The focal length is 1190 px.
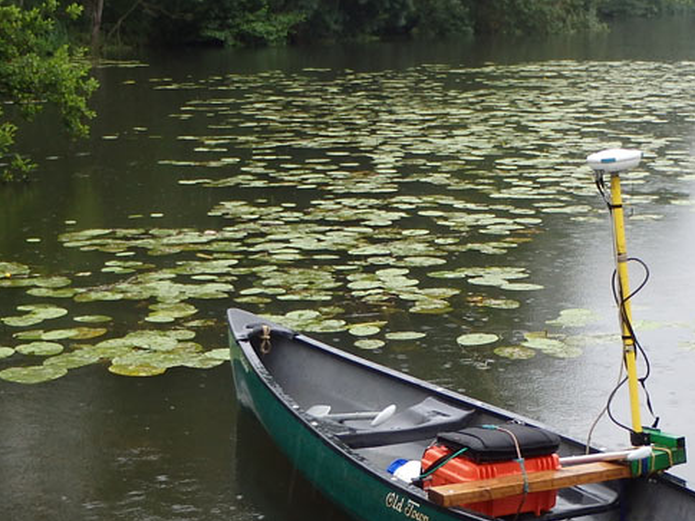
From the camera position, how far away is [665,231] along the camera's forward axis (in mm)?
10251

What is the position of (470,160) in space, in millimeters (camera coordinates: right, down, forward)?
(1418, -1159, 13755)

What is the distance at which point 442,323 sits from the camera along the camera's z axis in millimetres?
7533

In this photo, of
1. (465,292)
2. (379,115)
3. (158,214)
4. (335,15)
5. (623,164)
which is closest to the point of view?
(623,164)

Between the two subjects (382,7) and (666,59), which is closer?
(666,59)

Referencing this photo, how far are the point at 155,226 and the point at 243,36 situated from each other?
25.3 meters

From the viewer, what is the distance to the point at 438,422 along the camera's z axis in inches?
204

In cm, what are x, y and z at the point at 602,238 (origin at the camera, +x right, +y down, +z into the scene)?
(217, -19, 1001)

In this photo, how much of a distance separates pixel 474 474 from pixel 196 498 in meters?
1.65

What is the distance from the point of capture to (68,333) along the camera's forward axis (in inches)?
290

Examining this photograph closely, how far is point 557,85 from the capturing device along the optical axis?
22.9 meters

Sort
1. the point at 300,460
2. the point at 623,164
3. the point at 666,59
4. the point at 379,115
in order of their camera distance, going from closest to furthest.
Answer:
1. the point at 623,164
2. the point at 300,460
3. the point at 379,115
4. the point at 666,59

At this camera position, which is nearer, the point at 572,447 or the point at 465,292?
the point at 572,447

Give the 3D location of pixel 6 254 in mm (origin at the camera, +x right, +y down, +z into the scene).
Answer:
(-2608, -35, 9588)

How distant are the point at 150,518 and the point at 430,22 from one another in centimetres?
3647

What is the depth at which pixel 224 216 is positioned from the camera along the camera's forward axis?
1083 cm

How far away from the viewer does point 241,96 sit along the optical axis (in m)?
21.0

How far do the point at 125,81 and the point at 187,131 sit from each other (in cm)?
789

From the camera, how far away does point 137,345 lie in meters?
7.13

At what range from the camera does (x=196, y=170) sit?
43.7 ft

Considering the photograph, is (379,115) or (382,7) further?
(382,7)

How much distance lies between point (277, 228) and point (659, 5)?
57.5 meters

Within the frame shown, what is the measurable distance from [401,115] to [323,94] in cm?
376
